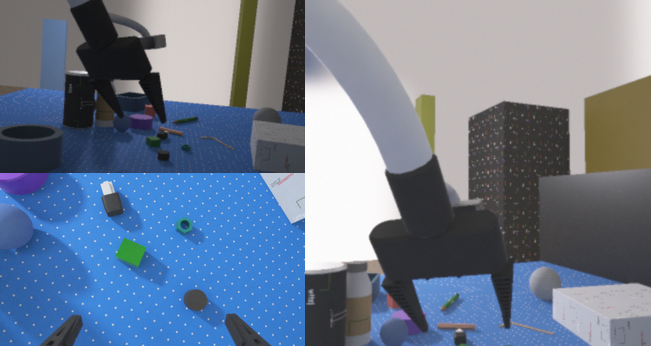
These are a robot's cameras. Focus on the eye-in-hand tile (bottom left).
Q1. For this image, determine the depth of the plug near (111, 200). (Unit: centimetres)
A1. I'd estimate 17.8 centimetres.

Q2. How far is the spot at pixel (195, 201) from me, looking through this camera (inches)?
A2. Maybe 8.0 inches.

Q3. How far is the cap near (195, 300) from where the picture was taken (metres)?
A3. Close to 0.171 metres.

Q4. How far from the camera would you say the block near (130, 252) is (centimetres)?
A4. Looks like 17.0 centimetres.

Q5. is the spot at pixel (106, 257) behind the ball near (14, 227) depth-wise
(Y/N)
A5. Y

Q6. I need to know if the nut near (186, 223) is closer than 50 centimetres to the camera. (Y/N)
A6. Y

